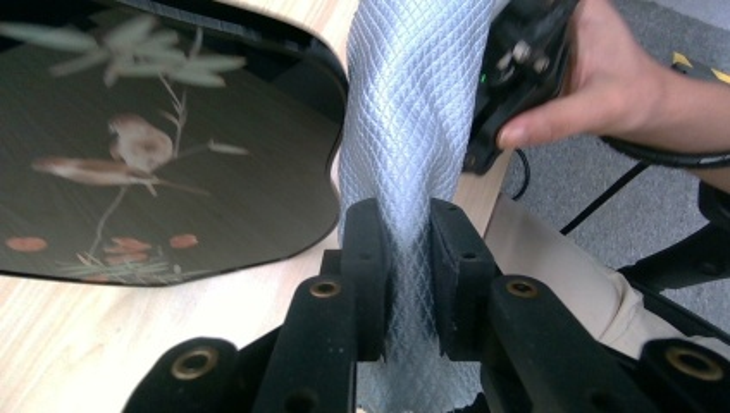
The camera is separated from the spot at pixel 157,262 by 23.8 cm.
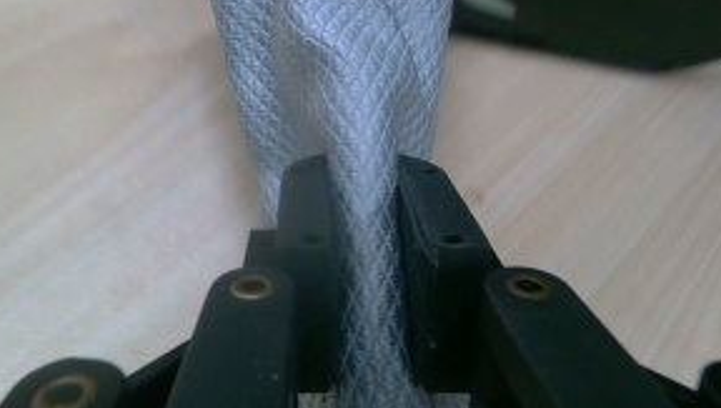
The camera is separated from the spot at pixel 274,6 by 10.4 cm.
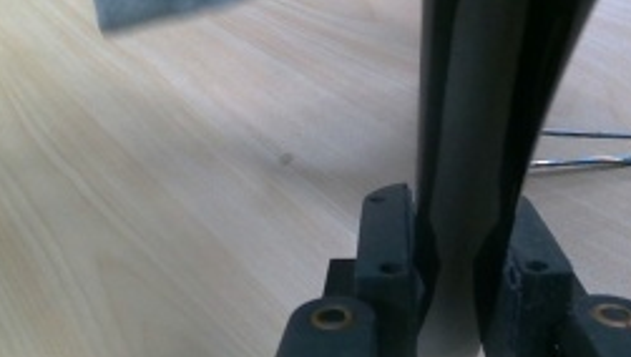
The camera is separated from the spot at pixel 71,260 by 23.0 cm.
